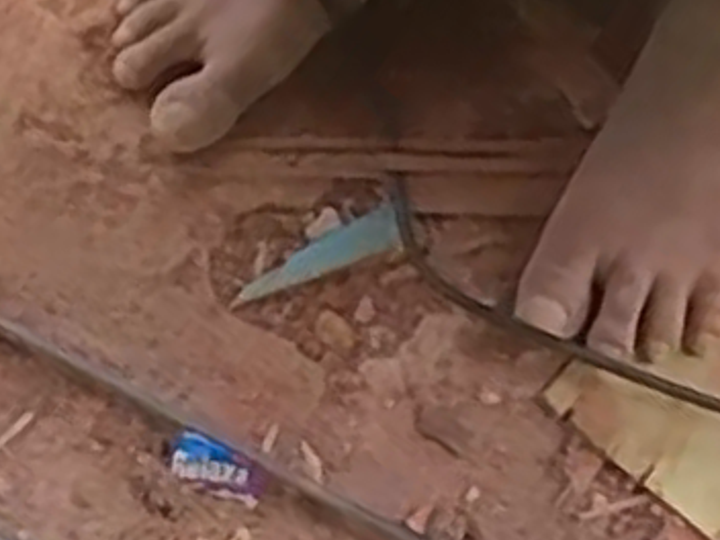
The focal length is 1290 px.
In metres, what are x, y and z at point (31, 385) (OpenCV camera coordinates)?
(-0.146, 0.051, 0.569)

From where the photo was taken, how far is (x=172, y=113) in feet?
1.994

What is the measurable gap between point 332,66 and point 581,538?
0.264 m

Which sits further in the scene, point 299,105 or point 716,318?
point 299,105

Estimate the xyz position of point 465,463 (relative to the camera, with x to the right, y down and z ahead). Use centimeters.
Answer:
(4.7, 8.6, 57.6)

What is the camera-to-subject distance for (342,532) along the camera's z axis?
0.558m

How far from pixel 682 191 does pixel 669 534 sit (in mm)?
150

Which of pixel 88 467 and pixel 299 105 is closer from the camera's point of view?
pixel 88 467

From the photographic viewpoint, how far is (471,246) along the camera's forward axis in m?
0.609

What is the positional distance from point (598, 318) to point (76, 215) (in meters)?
0.245

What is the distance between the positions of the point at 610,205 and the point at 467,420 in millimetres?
116

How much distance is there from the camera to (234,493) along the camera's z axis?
21.88 inches

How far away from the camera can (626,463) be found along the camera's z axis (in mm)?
572

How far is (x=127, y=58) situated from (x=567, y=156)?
0.220 metres

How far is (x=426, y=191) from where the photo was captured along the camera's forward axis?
2.029ft

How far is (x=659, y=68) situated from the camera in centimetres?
58.6

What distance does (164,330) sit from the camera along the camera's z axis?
0.584 meters

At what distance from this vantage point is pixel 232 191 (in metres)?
0.611

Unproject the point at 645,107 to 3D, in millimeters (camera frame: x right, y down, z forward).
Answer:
(128, -73, 582)

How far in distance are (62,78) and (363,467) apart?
0.241 meters
